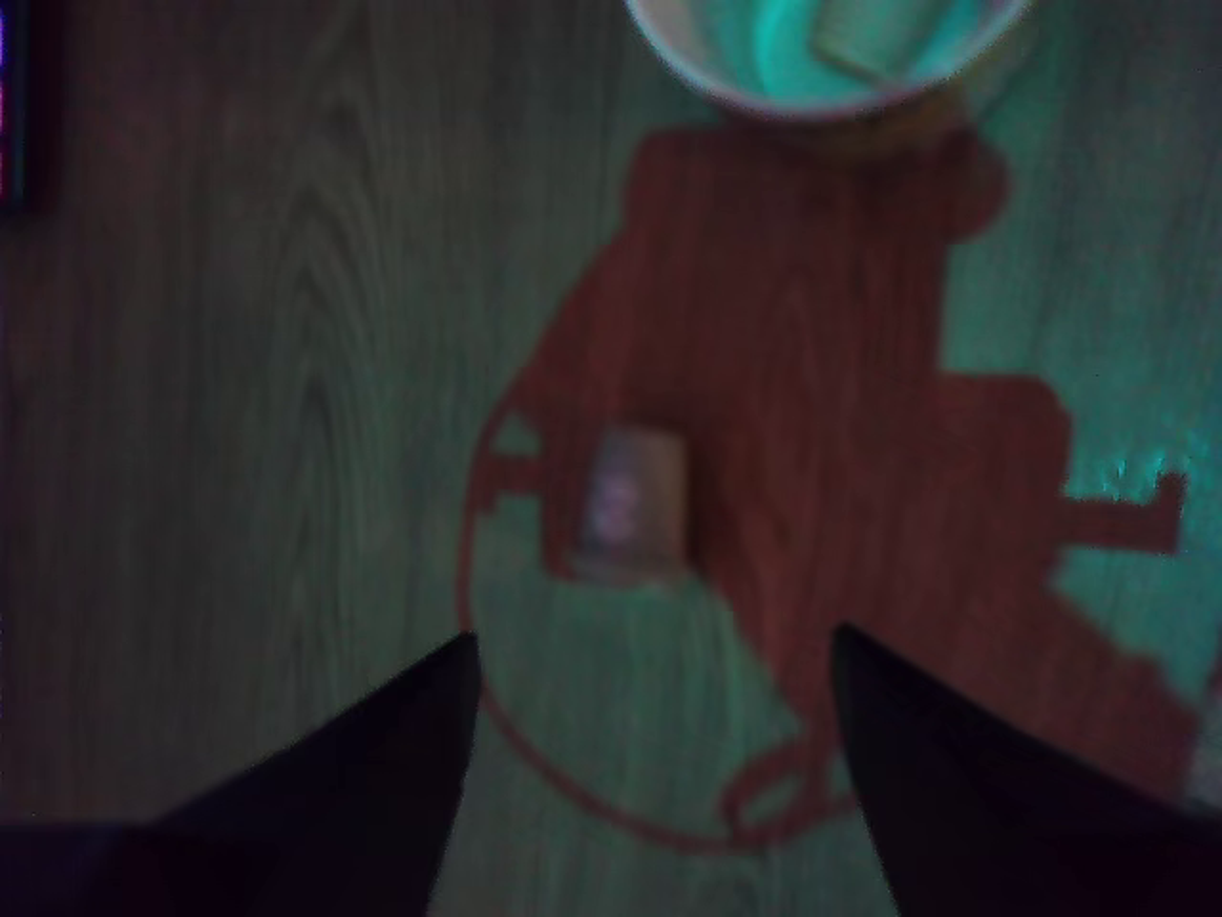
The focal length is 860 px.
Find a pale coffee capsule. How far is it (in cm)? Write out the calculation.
Position in the image: (627, 503)
Endpoints: (628, 584), (651, 429)
Apparent span = √((651 − 628)² + (584 − 429)²) = 157 px
True span ≈ 4.4 cm
Distance = focal length × true span ÷ apparent span = 860 × 4.4 ÷ 157 = 24.1 cm
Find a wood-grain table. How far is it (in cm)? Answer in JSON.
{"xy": [230, 383], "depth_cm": 32.5}
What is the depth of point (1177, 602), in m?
0.209
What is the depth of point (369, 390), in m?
0.300
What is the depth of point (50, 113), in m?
0.344
